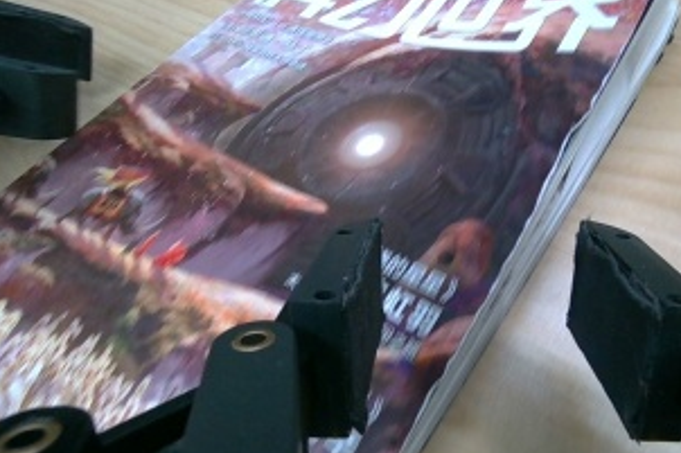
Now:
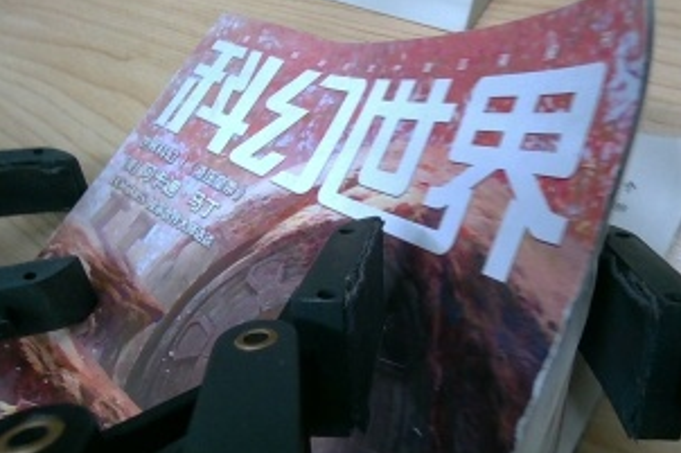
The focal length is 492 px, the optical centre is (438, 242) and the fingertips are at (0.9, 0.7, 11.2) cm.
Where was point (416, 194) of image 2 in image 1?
[494, 28]
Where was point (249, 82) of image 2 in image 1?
out of view
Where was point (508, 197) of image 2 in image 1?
[574, 16]
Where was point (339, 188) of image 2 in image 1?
[420, 32]
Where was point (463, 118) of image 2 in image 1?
out of view
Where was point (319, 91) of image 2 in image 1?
out of view
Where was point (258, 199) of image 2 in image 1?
[345, 42]
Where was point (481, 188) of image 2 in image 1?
[551, 17]
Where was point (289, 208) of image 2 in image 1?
[375, 46]
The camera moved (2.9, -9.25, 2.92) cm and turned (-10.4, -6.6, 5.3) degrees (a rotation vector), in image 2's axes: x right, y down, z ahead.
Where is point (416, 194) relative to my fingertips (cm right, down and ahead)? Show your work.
In image 1: (494, 28)
Lens distortion: small
Without the rotation = (494, 28) rotated by (10.4, 6.6, -5.3) degrees = (534, -102)
Parallax in y = -102 - 194 = -296 px
Pixels from centre = -102 - 242 = -344 px
Depth = (focal length · move down - pixels from centre · move ahead) / parallax = (492 · (-9.25) - (-344) · 2.92) / (-296) = (-4551 - (-1004.48)) / (-296) = -3546.52 / (-296) = 12.0 cm
Right of the camera = (x - centre x) · depth / focal length = (416 - 438) · 12.0 / 492 = -0.5 cm
Down from the camera = (y - centre y) · depth / focal length = (194 - 242) · 12.0 / 492 = -1.2 cm
Offset = (right, down, depth) - fingertips = (-0.5, -1.2, 12.0) - (0.9, 0.7, 11.2) = (-1.4, -1.9, 0.8) cm
Between the fingers? maybe
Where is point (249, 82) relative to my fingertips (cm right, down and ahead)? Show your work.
In image 1: out of view, so can't triangulate
Depth by eye ≈ 17.4 cm
Right of the camera = (x - centre x) · depth / focal length = (249 - 438) · 17.4 / 492 = -6.7 cm
Down from the camera = (y - centre y) · depth / focal length = (82 - 242) · 17.4 / 492 = -5.7 cm
Offset = (right, down, depth) - fingertips = (-6.7, -5.7, 17.4) - (0.9, 0.7, 11.2) = (-7.6, -6.4, 6.2) cm
Between the fingers? no
